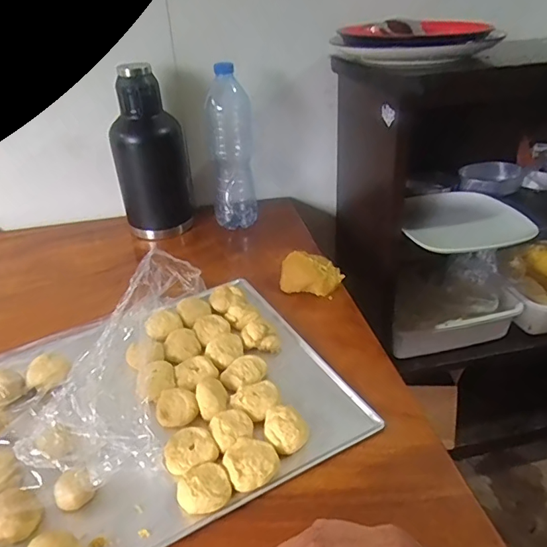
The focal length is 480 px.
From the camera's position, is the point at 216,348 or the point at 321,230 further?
the point at 321,230

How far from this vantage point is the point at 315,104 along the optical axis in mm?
964

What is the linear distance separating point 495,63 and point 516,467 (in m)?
1.013

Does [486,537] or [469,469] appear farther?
[469,469]

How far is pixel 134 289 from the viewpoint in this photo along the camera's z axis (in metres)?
0.603

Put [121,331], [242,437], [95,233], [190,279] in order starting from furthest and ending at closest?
[95,233] > [190,279] > [121,331] > [242,437]

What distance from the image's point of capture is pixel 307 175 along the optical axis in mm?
1053

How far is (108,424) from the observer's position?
18.23 inches

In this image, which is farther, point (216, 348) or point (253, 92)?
point (253, 92)

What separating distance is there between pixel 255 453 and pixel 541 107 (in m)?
0.830

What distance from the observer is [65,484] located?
1.394ft

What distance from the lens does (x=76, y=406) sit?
1.572 ft

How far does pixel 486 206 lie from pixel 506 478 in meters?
0.756

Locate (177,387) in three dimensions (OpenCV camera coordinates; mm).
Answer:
(-107, 127, 533)

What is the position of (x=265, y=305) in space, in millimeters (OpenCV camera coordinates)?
(-12, 46, 684)

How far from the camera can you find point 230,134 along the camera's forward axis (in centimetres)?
85.5

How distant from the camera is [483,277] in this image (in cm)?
105.8

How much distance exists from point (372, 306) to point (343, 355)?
14.84 inches

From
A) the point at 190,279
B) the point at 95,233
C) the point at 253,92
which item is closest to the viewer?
the point at 190,279

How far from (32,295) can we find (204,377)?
38.7cm

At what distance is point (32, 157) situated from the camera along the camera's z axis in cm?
85.4

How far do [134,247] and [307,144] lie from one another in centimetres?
41.9

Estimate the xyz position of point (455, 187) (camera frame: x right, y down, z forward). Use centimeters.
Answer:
(37.5, -17.6, 98.6)
